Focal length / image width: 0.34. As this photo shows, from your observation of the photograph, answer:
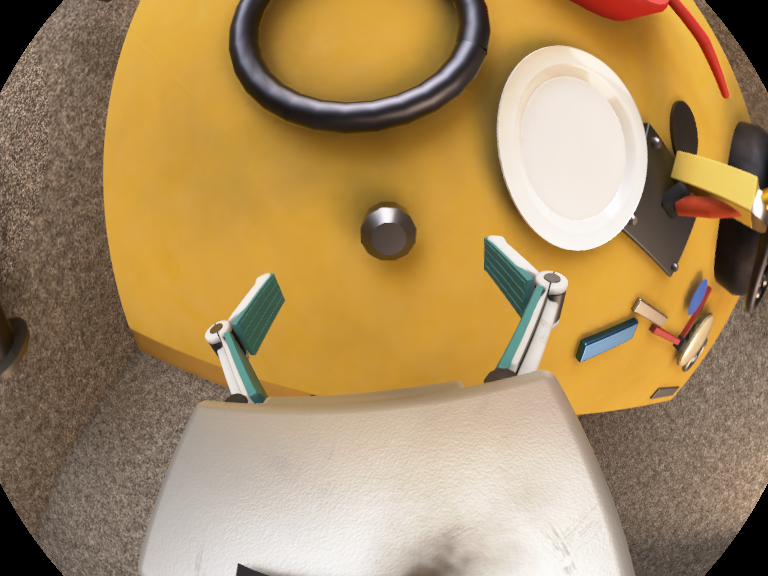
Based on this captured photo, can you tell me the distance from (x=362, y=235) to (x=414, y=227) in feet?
0.130

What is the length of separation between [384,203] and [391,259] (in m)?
0.045

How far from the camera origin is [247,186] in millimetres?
194

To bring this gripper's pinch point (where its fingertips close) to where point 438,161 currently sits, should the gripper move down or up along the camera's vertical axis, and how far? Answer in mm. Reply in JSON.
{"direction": "up", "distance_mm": 90}

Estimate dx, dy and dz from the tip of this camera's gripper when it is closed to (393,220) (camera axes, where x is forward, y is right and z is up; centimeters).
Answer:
(1.0, 1.1, 3.6)

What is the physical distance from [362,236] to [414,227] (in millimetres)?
40

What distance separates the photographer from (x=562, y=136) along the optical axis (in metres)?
0.166

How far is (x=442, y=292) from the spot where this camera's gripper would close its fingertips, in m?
0.101

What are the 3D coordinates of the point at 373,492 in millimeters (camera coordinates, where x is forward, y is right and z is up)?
(34, -2, -35)

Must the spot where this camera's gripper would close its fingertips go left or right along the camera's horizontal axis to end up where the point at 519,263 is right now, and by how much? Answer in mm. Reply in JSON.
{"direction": "right", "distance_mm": 74}

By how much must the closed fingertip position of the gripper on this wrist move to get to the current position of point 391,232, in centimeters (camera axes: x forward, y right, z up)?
(1.3, 0.9, 2.8)

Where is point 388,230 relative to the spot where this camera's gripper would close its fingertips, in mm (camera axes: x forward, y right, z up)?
(12, 7, 29)

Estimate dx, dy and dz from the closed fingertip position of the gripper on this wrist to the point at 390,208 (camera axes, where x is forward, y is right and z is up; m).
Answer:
(0.013, 0.009, 0.046)

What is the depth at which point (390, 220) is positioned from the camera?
182 mm

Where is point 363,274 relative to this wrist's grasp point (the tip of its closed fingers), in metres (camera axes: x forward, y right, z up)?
(0.067, -0.015, 0.000)

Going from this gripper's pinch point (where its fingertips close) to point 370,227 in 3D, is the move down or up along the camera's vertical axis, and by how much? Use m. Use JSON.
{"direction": "up", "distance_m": 0.032}

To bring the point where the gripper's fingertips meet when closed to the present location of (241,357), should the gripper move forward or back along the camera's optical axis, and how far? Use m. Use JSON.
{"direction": "back", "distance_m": 0.071}

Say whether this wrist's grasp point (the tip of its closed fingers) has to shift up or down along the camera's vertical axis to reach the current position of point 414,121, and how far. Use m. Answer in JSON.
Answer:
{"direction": "up", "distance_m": 0.108}

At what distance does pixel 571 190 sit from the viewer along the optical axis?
191mm

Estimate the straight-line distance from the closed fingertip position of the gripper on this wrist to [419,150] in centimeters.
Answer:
10.3
